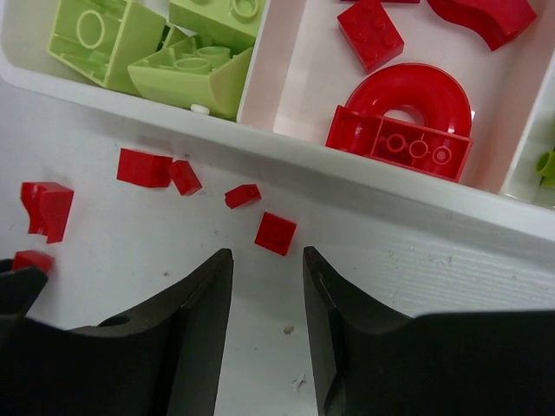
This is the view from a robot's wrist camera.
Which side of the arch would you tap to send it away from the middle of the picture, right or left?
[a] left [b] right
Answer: [a]
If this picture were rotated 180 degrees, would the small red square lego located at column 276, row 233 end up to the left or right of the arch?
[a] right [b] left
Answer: [a]
